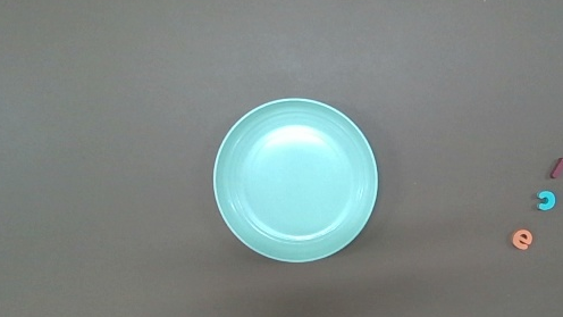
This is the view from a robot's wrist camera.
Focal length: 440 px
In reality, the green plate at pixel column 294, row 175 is 7.8 inches wide.
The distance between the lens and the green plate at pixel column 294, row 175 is 21.5 inches.
